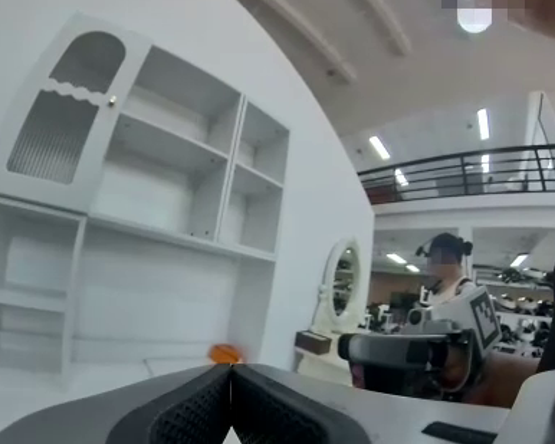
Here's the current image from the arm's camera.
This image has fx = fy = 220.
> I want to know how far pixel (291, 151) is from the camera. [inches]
40.1in
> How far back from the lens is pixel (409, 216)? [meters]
3.598m
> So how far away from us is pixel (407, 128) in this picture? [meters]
4.433m
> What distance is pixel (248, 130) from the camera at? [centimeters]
102.8cm
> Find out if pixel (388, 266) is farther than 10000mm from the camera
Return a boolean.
false
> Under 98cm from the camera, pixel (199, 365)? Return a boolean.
true
